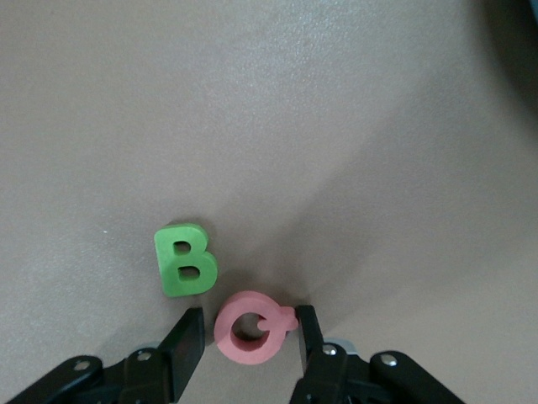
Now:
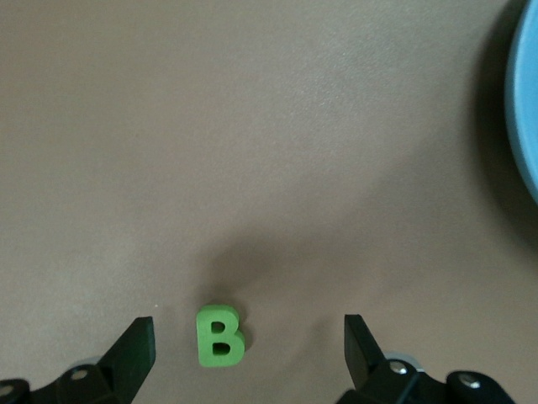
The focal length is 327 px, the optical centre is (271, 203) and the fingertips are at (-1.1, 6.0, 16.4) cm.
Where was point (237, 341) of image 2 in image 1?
[207, 263]
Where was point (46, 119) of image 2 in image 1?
out of view
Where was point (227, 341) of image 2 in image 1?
[195, 264]
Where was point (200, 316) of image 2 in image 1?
[159, 236]
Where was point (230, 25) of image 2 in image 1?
out of view
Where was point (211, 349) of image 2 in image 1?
[176, 275]
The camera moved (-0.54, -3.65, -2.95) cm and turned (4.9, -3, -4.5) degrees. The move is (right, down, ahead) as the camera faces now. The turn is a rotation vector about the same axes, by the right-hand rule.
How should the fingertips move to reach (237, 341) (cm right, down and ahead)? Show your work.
Match in image 1: (207, 263)
Lens distortion: small
With the camera's turn undone = (207, 263) rotated by (-4.9, 3, 4.5) degrees = (218, 287)
Disparity in y = 287 - 341 = -54 px
Pixels from centre = 287 - 203 = 84 px
Depth = (focal length * move down - pixels from centre * move ahead) / disparity = (327 * (-3.65) - 84 * (-2.95)) / (-54) = (-1193.55 - (-247.8)) / (-54) = -945.75 / (-54) = 17.5 cm
Right of the camera = (x - centre x) * depth / focal length = (237 - 271) * 17.5 / 327 = -1.8 cm
Down from the camera = (y - centre y) * depth / focal length = (341 - 203) * 17.5 / 327 = 7.4 cm
From the fingertips = (right, down, depth) - fingertips = (-1.8, 7.4, 17.5) - (-1.1, 6.0, 16.4) = (-0.7, 1.4, 1.1) cm
Between the fingers? maybe
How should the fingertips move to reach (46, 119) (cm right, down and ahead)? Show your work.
Match in image 1: out of view, so can't triangulate
Depth ~ 17.6 cm
Right of the camera ~ -12.3 cm
Down from the camera ~ -4.6 cm
From the fingertips = (right, down, depth) - fingertips = (-12.3, -4.6, 17.6) - (-1.1, 6.0, 16.4) = (-11.2, -10.6, 1.2) cm
Between the fingers? no
